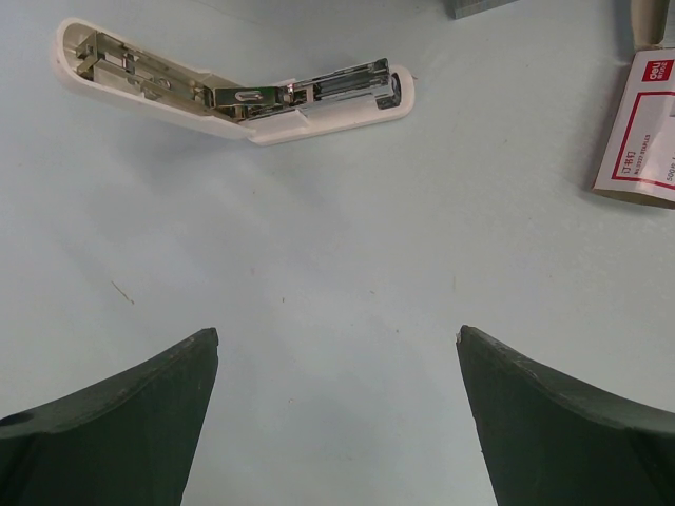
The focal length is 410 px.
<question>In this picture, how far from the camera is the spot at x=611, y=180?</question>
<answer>19.3 centimetres</answer>
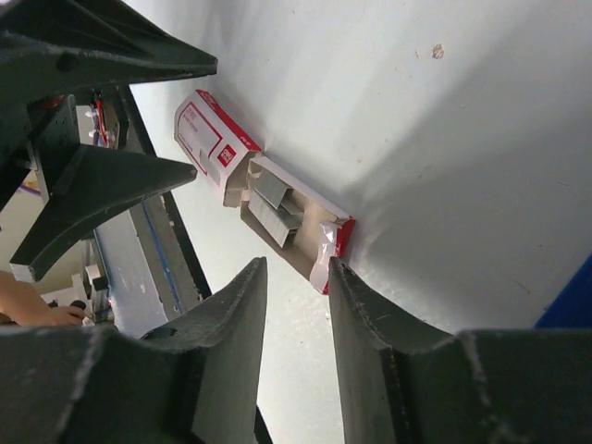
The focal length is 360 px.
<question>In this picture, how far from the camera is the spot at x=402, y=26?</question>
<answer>11.7 centimetres</answer>
